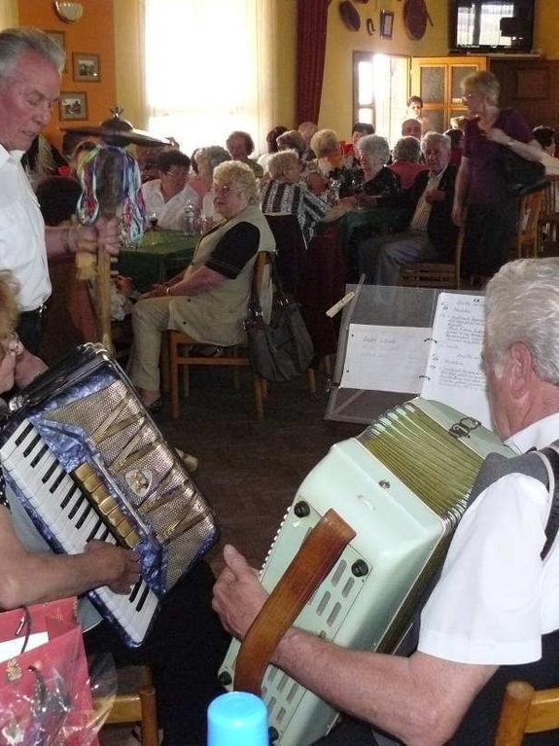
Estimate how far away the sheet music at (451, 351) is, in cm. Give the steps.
Opposite edges: (476, 293), (483, 426)
Physical size: about 30.1 cm
Size in pixels = sqrt((483 - 476)^2 + (426 - 293)^2) = 133 px
Focal length: about 1030 px
Distance from the camera = focal length * physical size / size in pixels = 1030 * 30.1 / 133 = 233.1 cm
